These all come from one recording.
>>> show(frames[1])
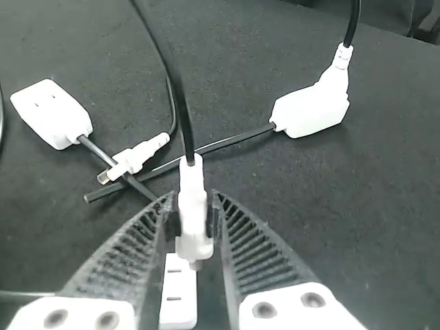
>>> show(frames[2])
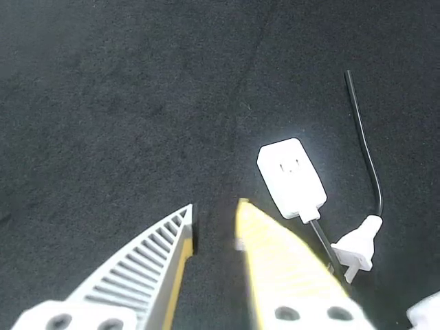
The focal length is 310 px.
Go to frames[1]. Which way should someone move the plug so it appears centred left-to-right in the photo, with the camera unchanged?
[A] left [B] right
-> [B] right
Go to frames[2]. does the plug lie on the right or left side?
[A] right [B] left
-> [A] right
